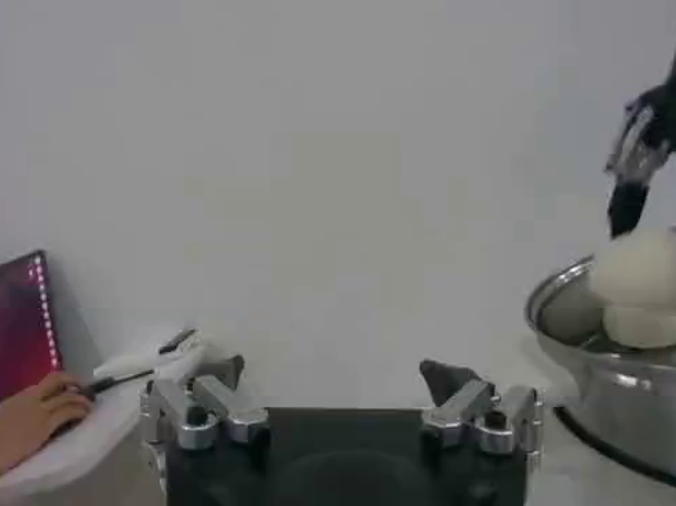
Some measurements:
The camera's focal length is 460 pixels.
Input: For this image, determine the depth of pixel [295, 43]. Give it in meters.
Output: 0.669m
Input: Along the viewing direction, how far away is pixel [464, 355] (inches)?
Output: 28.0in
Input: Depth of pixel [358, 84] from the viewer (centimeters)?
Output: 66.5cm
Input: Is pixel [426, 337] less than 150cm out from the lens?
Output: yes
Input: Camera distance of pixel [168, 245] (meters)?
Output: 0.756m
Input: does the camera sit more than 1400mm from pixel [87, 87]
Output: no
